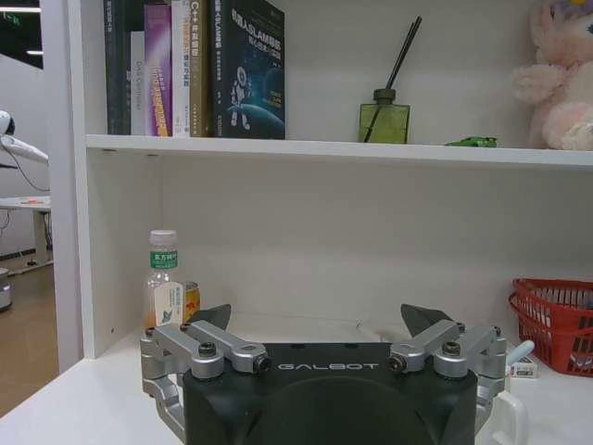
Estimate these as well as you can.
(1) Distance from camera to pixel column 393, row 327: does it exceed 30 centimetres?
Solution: yes
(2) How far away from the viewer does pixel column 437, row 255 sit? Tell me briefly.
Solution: Pixel column 437, row 255 sits 73.4 centimetres from the camera.
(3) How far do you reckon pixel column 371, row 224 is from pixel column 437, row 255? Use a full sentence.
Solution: The direct distance between pixel column 371, row 224 and pixel column 437, row 255 works out to 14.8 centimetres.
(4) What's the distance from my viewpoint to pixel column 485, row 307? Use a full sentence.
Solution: The estimated depth of pixel column 485, row 307 from the camera is 74.0 centimetres.
